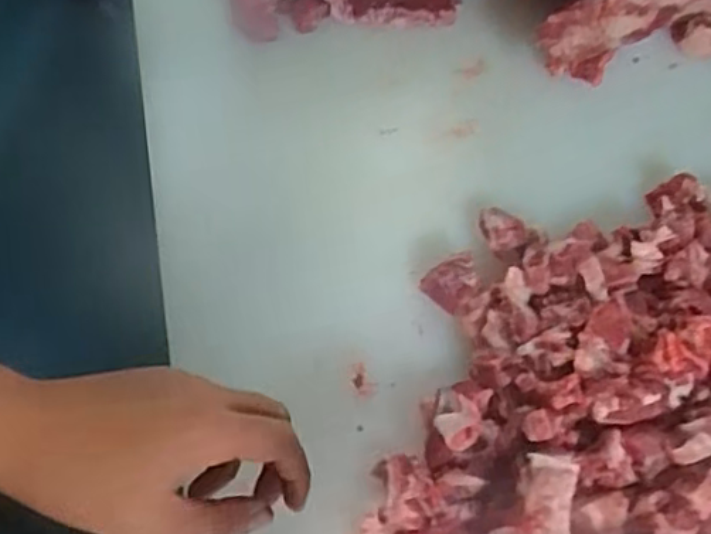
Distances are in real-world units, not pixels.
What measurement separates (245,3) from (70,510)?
379mm

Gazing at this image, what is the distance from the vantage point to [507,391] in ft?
1.641

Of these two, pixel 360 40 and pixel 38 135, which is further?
pixel 38 135

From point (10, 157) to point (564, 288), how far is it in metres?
1.644

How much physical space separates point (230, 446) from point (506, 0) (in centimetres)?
38.0

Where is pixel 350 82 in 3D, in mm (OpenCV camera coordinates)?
(-4, -134, 591)

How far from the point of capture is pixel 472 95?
584mm

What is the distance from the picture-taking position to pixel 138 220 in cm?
192.3

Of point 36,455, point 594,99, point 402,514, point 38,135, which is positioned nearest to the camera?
point 36,455

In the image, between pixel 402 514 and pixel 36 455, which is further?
pixel 402 514

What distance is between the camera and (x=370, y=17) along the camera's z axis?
1.934 ft

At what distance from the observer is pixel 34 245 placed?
1.966 m

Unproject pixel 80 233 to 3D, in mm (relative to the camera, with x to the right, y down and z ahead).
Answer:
(-669, -82, 1946)

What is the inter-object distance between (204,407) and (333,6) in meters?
0.328

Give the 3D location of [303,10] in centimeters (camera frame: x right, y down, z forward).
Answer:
(-3.8, -18.7, 59.0)

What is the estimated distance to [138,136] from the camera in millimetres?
1741

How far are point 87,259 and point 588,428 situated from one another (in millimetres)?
1695

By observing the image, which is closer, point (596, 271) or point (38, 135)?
point (596, 271)

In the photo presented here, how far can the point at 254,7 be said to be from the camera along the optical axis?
592 millimetres

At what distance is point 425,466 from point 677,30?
1.187 ft

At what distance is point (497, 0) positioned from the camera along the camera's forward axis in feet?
1.949

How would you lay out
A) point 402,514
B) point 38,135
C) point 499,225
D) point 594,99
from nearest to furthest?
point 402,514 < point 499,225 < point 594,99 < point 38,135

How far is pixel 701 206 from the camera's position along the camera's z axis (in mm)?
557
